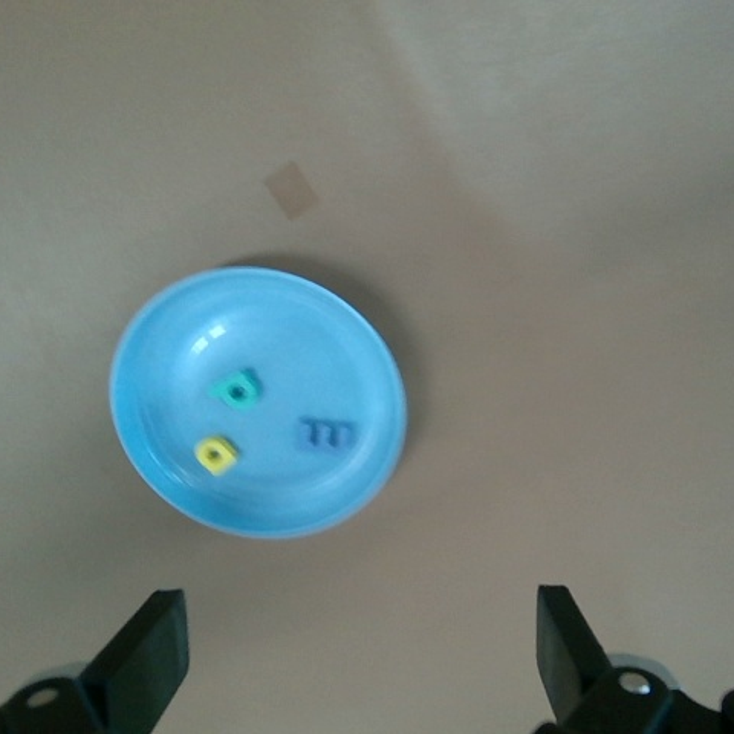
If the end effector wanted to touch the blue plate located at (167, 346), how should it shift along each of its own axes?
Left by 15.0 centimeters, up by 6.0 centimeters and forward by 24.4 centimeters
